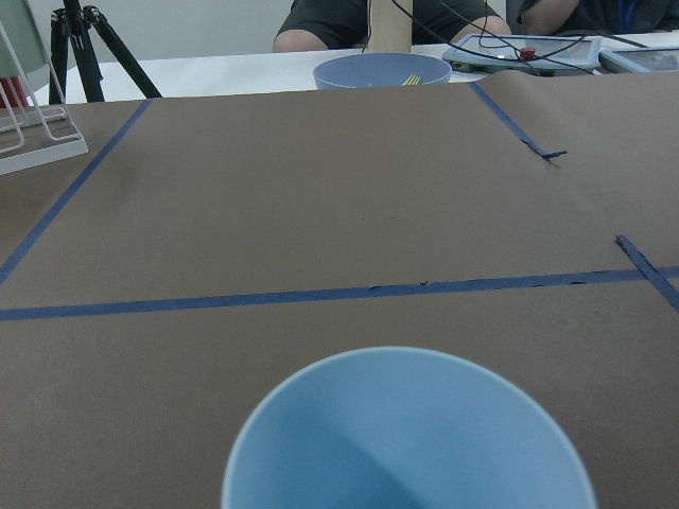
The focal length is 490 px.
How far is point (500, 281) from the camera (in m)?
0.295
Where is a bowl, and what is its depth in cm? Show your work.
Position in the image: (366, 69)
Edge pixels: (313, 73), (449, 66)
Size in the image = sqrt((449 - 313)**2 + (73 - 66)**2) = 136 px
True size ~ 19.8 cm
Distance from the camera = focal length * true size / size in the image = 490 * 19.8 / 136 = 71.3 cm
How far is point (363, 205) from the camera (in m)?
0.375
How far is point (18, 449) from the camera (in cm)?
21.5
